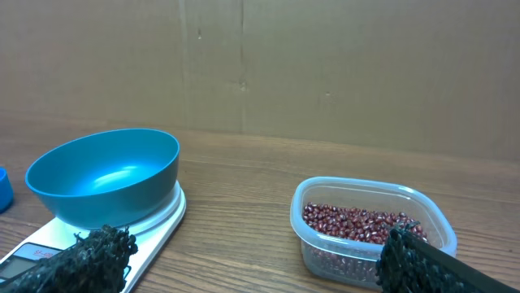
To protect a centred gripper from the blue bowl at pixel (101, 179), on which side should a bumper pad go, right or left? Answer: Left
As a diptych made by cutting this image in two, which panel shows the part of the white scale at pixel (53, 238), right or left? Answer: Left
